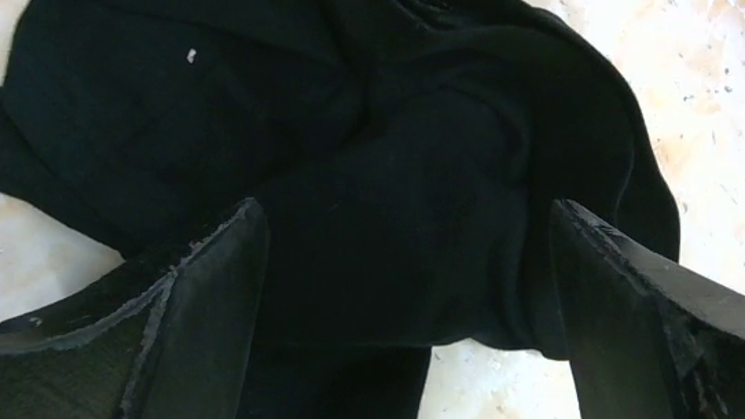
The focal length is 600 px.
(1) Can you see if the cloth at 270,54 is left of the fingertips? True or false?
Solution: true
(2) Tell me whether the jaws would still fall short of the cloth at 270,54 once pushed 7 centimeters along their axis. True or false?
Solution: false
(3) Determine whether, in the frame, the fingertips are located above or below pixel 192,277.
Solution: above
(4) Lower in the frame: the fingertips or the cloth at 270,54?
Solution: the fingertips
